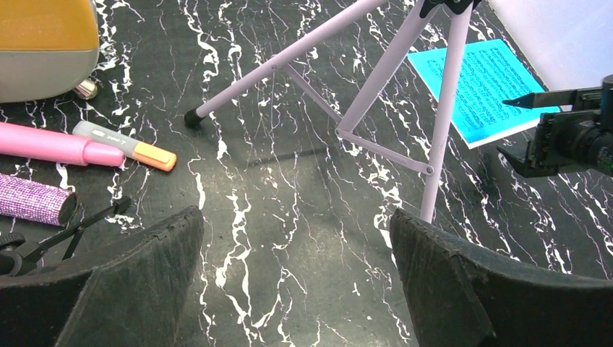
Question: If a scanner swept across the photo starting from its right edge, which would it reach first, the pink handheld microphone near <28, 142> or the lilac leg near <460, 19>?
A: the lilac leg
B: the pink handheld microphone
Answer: A

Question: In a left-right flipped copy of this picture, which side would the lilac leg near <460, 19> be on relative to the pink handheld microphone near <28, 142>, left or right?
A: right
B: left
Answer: B

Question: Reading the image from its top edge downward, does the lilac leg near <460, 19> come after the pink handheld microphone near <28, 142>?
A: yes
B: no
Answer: B

